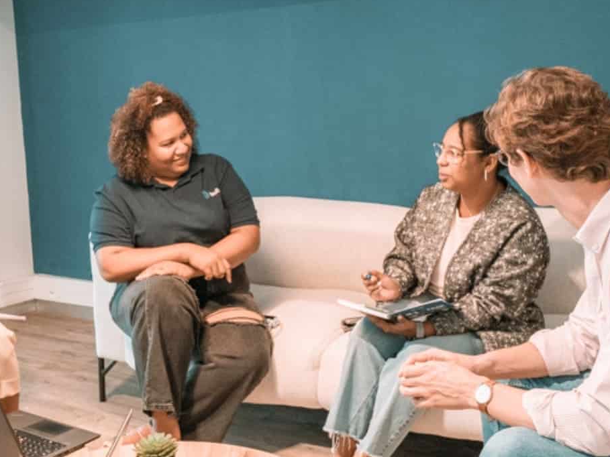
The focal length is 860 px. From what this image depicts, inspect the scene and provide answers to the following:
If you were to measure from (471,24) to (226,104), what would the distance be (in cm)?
125

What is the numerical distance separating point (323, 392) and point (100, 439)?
0.81 meters

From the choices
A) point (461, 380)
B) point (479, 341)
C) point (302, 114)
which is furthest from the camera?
point (302, 114)

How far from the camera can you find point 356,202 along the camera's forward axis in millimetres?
3695

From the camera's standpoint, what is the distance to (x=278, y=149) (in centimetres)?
398

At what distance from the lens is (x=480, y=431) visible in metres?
2.54

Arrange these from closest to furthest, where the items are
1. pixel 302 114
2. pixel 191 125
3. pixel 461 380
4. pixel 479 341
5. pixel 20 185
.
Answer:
pixel 461 380 < pixel 479 341 < pixel 191 125 < pixel 302 114 < pixel 20 185

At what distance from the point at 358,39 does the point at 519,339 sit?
1.65 meters

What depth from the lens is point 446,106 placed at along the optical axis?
352 cm

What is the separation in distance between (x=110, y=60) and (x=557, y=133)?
3.27m

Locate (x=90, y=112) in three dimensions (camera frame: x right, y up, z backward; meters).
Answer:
(-1.16, 0.63, -4.59)

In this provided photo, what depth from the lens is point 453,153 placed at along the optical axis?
261 centimetres

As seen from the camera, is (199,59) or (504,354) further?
(199,59)

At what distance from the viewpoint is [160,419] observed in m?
2.67

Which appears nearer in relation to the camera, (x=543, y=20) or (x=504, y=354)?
(x=504, y=354)

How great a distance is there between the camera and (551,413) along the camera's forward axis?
157 centimetres

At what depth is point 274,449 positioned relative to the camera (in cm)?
297

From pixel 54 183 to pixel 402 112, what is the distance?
2227 millimetres

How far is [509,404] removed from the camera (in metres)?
1.66

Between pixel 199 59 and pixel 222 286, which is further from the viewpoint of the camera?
pixel 199 59

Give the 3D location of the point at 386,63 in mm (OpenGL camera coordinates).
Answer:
(338, 689, -3627)

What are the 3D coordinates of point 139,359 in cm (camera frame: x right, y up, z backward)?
(-53, -42, -273)

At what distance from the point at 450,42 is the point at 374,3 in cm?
38
